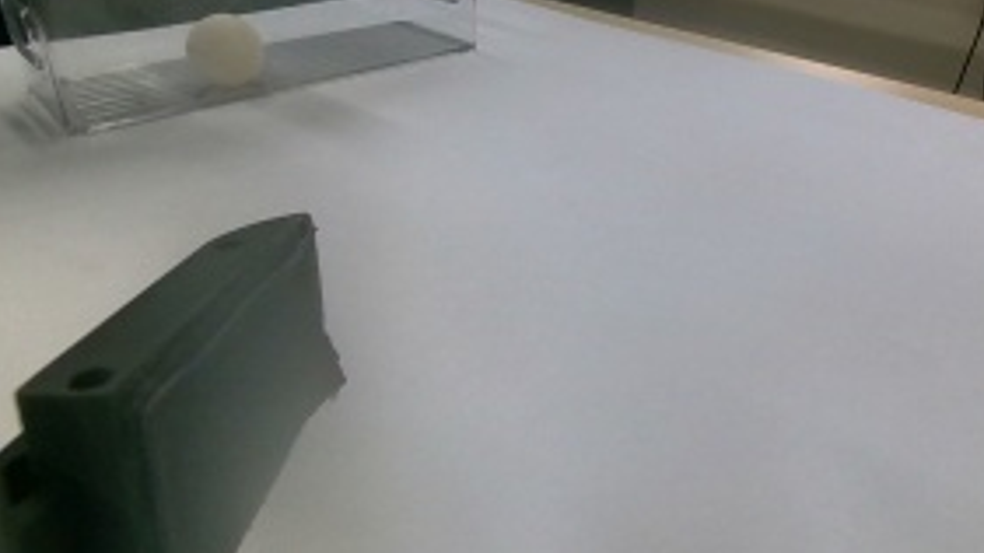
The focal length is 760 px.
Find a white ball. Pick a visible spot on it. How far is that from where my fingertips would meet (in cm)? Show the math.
Where the fingertips would meet: at (654, 239), depth: about 11.2 cm
White ball: at (225, 47), depth: about 40.4 cm
Ahead = object depth - fingertip depth = 40.4 - 11.2 = 29.2 cm
Right of the fingertips: about -20.5 cm
Down from the fingertips: about -8.5 cm
Distance = sqrt(ahead^2 + right^2 + down^2) = sqrt(29.2^2 + (-20.5)^2 + (-8.5)^2) = 36.7 cm
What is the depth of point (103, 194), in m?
0.321
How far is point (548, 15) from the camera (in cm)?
61.1
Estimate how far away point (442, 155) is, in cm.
36.4
